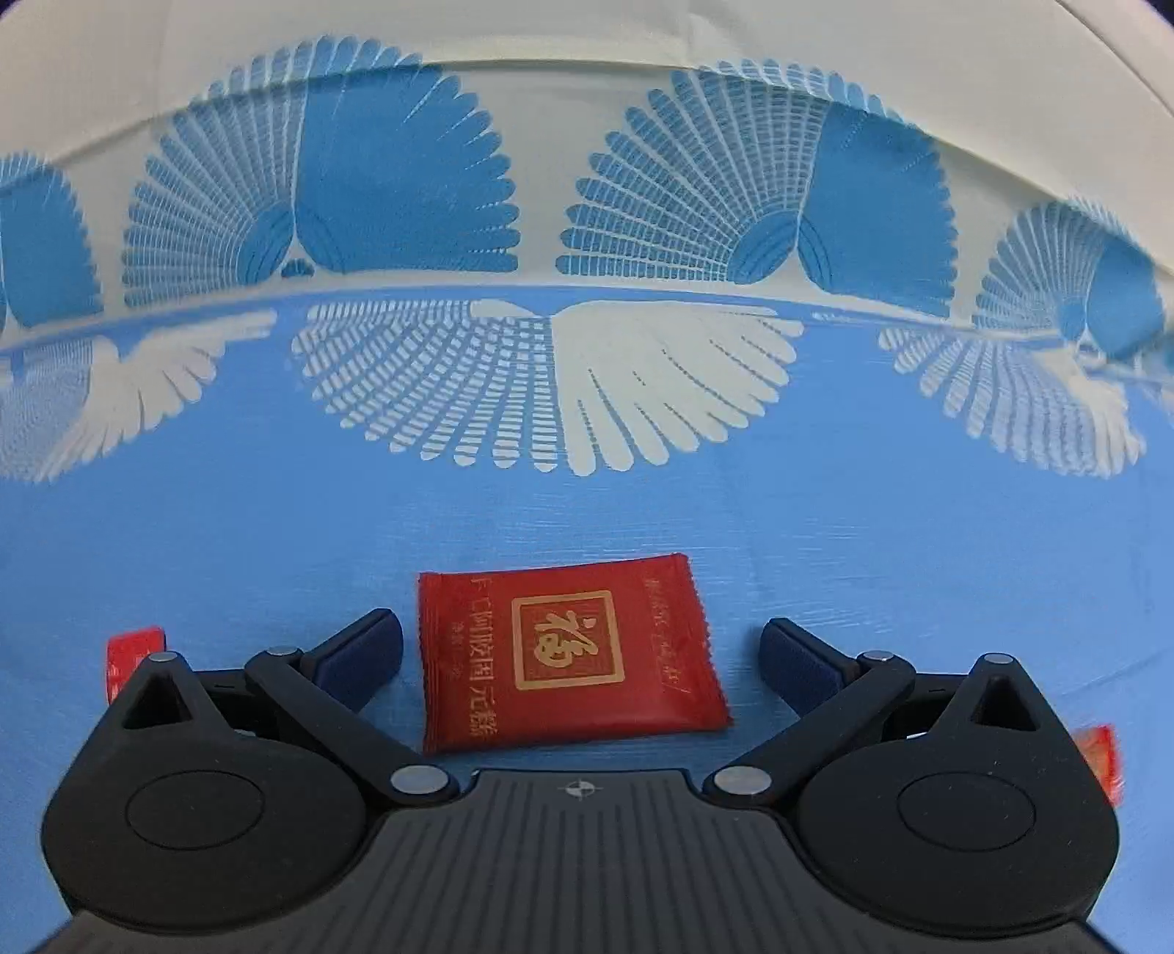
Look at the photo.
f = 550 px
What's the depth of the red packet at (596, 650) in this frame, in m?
0.136 m.

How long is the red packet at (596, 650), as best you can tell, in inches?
3.0 in.

